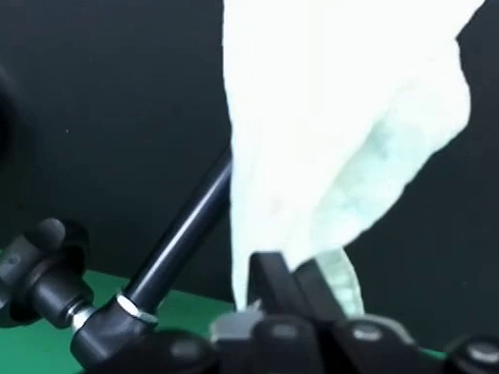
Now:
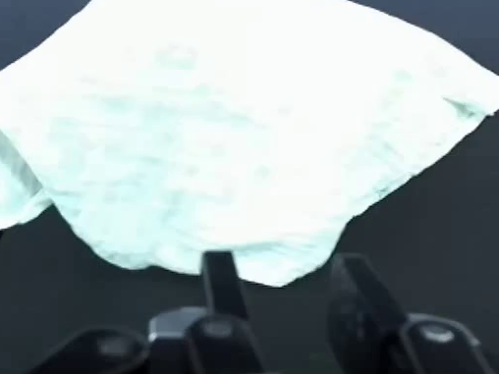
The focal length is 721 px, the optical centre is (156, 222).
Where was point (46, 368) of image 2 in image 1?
on the gripper
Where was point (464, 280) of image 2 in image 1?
out of view
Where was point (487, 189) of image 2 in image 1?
out of view
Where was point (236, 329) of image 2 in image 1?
on the gripper
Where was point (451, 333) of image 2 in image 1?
on the gripper
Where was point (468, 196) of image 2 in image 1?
out of view
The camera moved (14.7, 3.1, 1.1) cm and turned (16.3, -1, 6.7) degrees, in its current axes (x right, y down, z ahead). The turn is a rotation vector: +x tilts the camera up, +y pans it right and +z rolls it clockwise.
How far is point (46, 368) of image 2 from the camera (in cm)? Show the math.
In image 1: it moves with the camera, so can't triangulate
Depth: about 11.5 cm
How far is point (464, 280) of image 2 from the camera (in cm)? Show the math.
In image 1: out of view, so can't triangulate
Depth: about 45.5 cm
